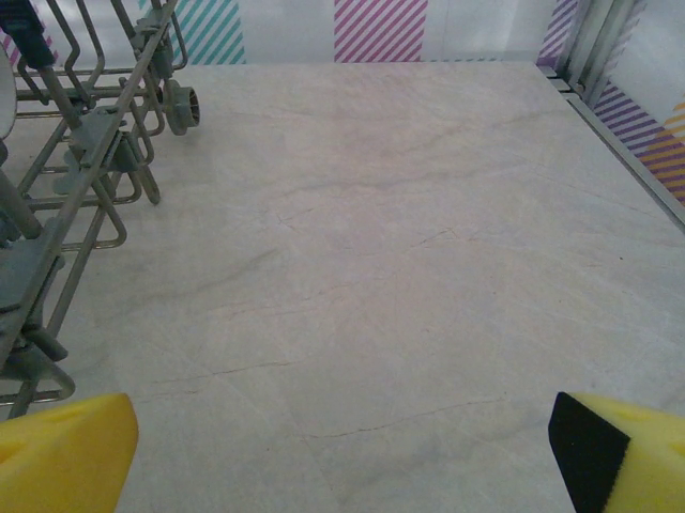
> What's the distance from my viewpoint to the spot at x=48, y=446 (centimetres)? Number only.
6.8
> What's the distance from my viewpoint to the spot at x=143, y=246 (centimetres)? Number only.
23.3
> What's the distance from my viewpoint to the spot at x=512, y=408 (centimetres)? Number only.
17.3
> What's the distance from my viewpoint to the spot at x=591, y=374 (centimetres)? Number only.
18.3
